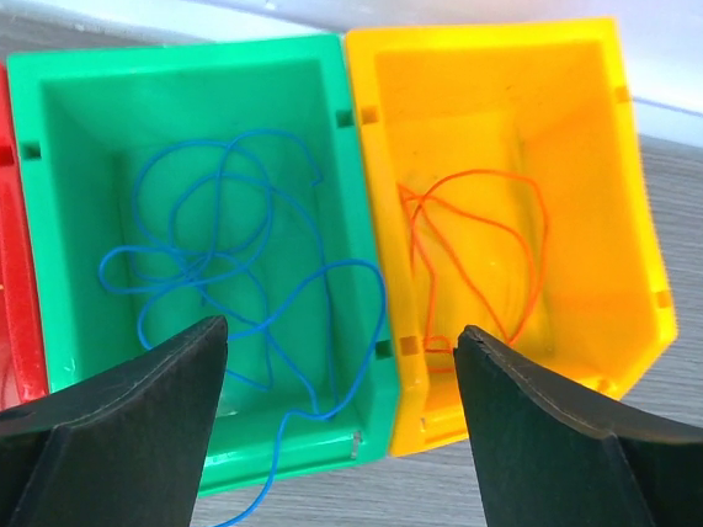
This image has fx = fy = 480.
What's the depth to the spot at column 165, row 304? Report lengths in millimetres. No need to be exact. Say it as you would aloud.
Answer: Two hundred thirty-nine millimetres
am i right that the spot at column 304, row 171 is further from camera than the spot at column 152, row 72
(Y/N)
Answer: Y
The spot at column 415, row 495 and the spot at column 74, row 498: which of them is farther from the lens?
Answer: The spot at column 415, row 495
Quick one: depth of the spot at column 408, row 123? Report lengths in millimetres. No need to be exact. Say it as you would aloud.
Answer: Two hundred sixty-five millimetres
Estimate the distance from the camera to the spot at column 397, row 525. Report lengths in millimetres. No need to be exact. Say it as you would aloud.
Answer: Two hundred fifty millimetres
